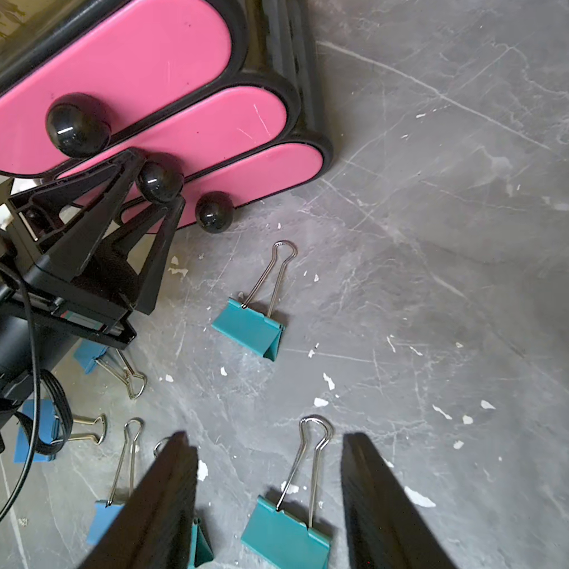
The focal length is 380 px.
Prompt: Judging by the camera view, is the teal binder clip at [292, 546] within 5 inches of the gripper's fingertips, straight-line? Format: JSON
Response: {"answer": false}

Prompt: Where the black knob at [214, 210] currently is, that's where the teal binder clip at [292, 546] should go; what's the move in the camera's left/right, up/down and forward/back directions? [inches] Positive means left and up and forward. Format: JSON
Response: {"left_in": 2.1, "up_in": 7.5, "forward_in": 2.4}

